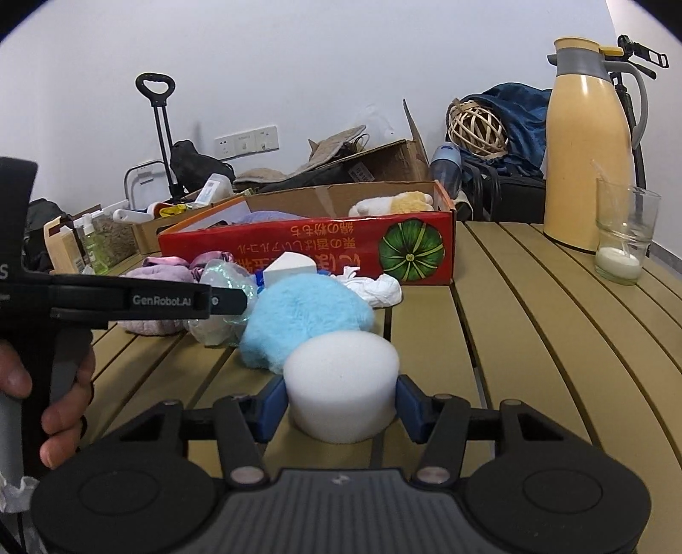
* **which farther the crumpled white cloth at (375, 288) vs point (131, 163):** Point (131, 163)
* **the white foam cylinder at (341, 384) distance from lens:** 13 cm
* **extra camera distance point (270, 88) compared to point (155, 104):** 17 cm
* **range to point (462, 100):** 76 cm
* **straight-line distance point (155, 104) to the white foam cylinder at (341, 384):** 107 cm
